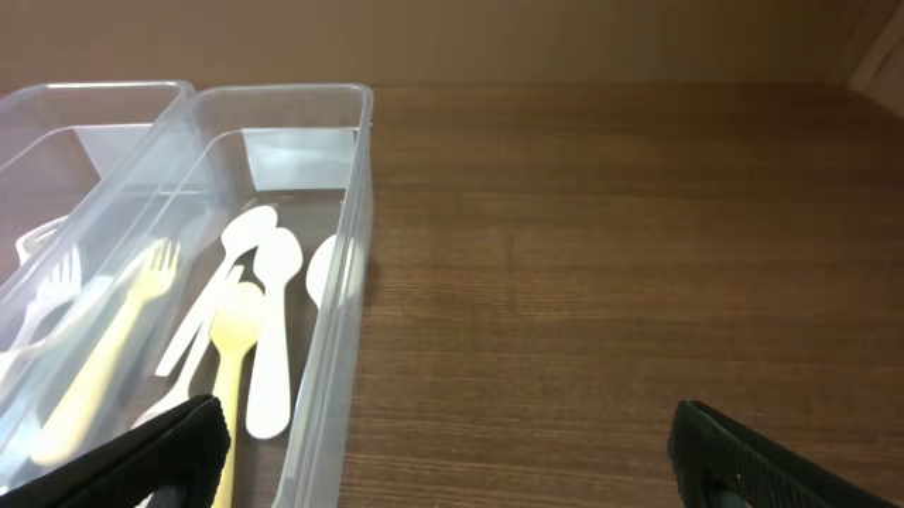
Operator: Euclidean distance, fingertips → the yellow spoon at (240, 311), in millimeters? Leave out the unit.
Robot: 237
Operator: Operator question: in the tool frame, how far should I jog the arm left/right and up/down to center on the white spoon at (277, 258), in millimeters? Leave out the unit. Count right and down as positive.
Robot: -123, 69
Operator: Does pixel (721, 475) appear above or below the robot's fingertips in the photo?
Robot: below
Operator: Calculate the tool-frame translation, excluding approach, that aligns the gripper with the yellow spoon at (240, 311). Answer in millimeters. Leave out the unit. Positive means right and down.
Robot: -133, 84
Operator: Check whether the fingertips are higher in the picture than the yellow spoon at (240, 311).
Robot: no
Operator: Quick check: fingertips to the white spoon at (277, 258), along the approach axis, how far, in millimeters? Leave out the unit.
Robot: 222
